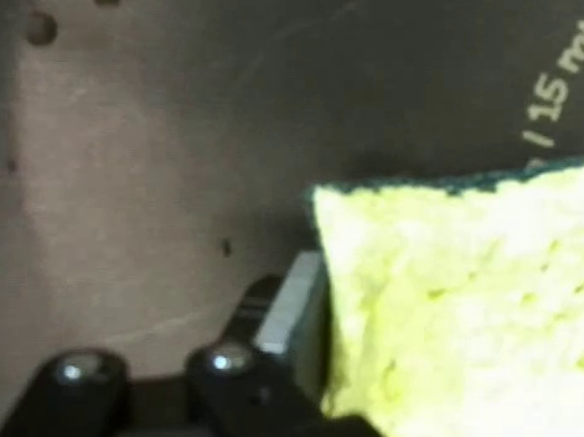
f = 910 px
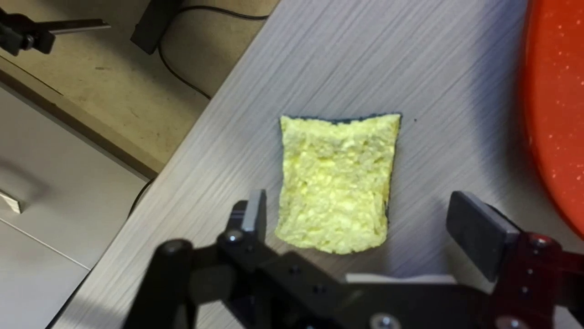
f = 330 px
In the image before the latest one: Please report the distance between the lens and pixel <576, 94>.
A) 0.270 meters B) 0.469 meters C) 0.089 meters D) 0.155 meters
D
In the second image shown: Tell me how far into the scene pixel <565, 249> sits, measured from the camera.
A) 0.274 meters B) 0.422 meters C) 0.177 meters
C
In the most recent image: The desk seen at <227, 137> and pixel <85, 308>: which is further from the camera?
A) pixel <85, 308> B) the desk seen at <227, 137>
A
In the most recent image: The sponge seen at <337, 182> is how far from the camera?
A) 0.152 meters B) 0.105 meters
A
